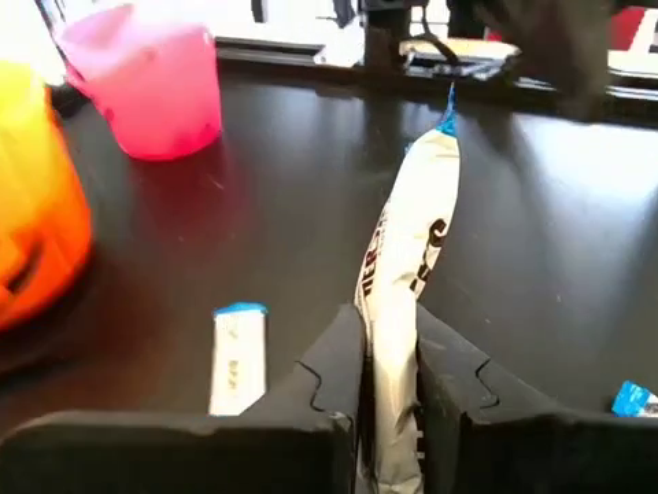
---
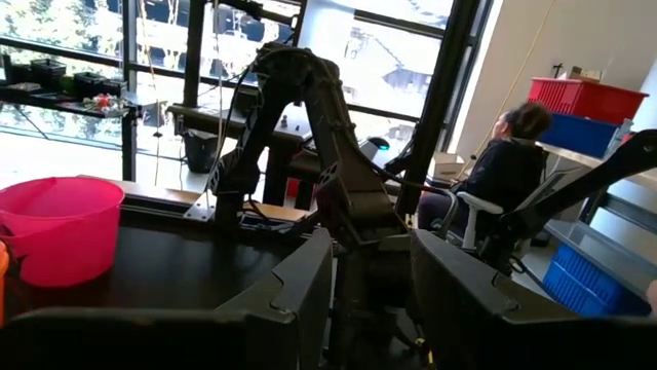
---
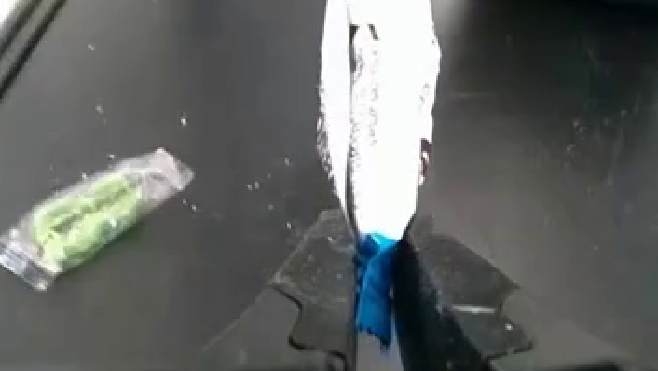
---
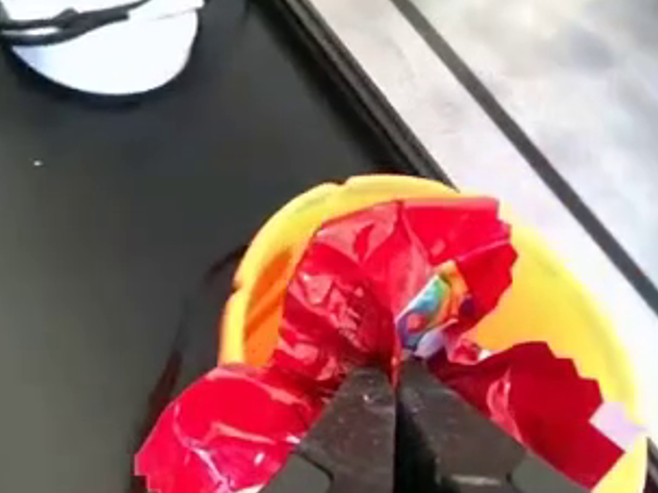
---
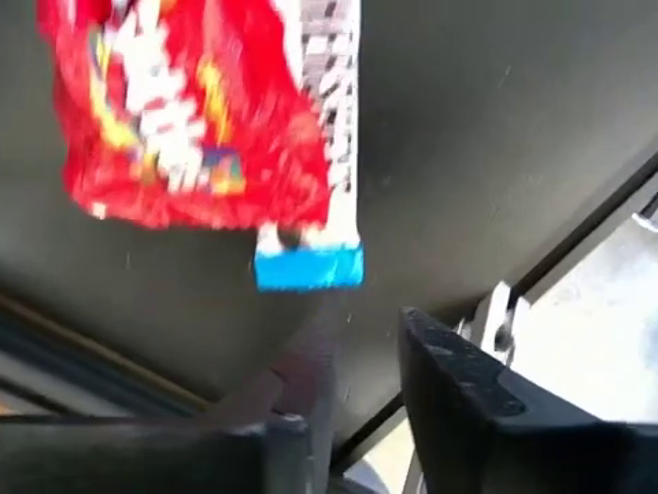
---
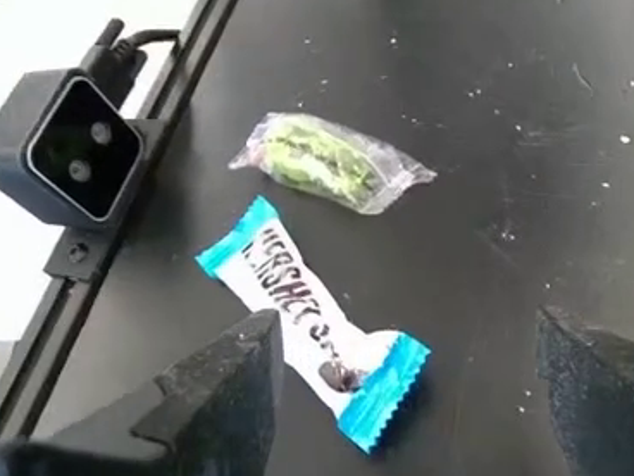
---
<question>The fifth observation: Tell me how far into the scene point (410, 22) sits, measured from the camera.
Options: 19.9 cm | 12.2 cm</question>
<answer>12.2 cm</answer>
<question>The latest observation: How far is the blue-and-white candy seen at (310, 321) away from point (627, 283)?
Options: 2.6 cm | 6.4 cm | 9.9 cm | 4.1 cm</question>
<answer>9.9 cm</answer>
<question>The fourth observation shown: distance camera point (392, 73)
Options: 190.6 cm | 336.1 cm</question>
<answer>190.6 cm</answer>
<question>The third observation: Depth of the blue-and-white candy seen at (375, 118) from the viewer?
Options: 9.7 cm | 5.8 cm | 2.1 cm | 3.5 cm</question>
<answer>9.7 cm</answer>
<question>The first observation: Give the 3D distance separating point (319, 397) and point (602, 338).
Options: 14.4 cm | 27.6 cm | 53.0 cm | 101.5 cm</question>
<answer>27.6 cm</answer>
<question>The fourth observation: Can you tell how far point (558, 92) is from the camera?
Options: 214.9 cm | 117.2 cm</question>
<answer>214.9 cm</answer>
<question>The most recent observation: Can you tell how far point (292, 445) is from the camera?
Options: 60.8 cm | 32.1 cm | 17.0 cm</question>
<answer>17.0 cm</answer>
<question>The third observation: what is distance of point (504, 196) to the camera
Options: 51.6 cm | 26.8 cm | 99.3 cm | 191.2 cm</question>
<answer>26.8 cm</answer>
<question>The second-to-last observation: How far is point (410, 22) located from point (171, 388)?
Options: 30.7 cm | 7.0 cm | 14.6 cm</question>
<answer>14.6 cm</answer>
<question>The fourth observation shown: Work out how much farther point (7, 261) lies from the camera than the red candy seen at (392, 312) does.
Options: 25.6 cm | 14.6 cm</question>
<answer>25.6 cm</answer>
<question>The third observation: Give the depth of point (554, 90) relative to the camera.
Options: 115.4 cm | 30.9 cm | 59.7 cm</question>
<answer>30.9 cm</answer>
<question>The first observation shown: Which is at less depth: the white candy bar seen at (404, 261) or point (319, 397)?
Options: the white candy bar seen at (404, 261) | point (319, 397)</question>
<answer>point (319, 397)</answer>
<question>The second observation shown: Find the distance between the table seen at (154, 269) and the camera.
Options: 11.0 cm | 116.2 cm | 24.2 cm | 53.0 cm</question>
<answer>53.0 cm</answer>
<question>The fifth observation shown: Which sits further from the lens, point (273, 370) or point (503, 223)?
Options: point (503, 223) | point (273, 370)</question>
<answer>point (503, 223)</answer>
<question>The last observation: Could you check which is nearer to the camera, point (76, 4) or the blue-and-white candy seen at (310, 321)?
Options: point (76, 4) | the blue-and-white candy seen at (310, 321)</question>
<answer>the blue-and-white candy seen at (310, 321)</answer>
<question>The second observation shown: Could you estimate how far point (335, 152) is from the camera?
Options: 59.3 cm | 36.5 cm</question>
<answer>36.5 cm</answer>
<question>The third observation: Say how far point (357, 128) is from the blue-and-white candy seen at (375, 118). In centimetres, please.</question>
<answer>0.3 cm.</answer>
